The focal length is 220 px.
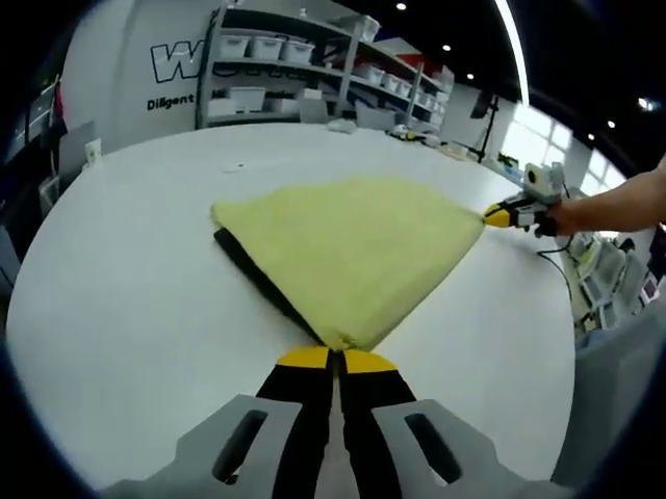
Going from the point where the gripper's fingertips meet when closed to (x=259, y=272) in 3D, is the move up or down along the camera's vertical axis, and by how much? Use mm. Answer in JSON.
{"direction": "up", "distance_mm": 32}

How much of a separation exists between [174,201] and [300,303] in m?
0.232

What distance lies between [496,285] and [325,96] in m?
2.887

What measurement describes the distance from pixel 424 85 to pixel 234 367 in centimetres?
510.3

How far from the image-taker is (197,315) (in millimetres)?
125

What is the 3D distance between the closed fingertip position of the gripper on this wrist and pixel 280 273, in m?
0.062

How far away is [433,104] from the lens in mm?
3341

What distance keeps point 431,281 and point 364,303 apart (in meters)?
0.080

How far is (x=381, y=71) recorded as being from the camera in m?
2.216

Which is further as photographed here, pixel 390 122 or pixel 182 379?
pixel 390 122

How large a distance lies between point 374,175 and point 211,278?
14.41 inches

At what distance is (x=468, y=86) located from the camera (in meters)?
3.773

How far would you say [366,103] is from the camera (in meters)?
3.079

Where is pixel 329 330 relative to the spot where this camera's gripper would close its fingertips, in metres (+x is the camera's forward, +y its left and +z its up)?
(0.004, 0.002, 0.001)

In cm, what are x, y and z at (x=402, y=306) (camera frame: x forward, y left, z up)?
(16.3, -5.0, -4.4)

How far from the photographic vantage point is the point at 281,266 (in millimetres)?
166

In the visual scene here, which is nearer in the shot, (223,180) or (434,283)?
(434,283)

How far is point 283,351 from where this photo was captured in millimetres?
122

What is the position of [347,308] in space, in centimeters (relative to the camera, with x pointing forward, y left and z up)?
(14.5, -0.7, -4.0)

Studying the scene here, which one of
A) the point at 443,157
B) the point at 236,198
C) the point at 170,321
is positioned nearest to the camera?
the point at 170,321

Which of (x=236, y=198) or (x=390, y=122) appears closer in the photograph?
(x=236, y=198)

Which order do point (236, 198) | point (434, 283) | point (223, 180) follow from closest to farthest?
1. point (434, 283)
2. point (236, 198)
3. point (223, 180)

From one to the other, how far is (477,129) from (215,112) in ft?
18.231

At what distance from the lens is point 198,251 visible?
0.172 meters

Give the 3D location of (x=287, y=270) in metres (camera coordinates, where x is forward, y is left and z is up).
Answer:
(0.164, 0.037, -0.016)

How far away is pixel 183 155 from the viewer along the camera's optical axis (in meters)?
0.385

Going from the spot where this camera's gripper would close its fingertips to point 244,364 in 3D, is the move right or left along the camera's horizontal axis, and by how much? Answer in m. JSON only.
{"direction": "left", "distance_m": 0.052}
